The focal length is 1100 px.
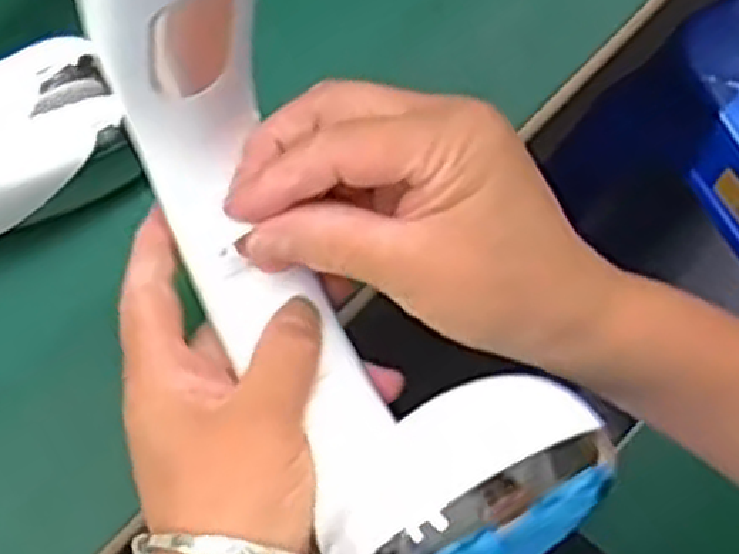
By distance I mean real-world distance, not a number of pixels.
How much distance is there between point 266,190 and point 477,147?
0.067m

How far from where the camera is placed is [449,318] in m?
0.354

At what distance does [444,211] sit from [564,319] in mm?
52

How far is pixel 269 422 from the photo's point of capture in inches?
13.38

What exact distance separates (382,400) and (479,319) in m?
0.050

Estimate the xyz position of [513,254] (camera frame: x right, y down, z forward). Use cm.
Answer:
(4.4, -0.7, 34.3)

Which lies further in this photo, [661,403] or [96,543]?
[96,543]

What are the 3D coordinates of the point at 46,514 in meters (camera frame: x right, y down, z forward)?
(-0.130, 0.096, 0.440)

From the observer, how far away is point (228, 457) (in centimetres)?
33.4

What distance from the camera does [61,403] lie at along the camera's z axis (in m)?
0.451

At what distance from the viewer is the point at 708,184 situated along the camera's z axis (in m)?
0.885

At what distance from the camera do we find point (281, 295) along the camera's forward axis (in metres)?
0.388

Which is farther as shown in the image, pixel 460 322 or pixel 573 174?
pixel 573 174

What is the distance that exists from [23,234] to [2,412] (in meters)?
0.076

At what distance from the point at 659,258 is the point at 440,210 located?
0.835 metres

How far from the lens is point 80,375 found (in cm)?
45.3

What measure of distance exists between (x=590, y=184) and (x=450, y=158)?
827mm

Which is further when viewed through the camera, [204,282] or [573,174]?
[573,174]

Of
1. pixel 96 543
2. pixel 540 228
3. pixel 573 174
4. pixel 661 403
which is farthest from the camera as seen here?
pixel 573 174

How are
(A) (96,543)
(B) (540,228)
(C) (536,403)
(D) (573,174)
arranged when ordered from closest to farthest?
1. (C) (536,403)
2. (B) (540,228)
3. (A) (96,543)
4. (D) (573,174)

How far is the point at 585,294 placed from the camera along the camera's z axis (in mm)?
354

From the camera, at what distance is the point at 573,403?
0.209 m

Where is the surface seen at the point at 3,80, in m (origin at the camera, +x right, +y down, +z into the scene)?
(-0.148, -0.079, 0.431)
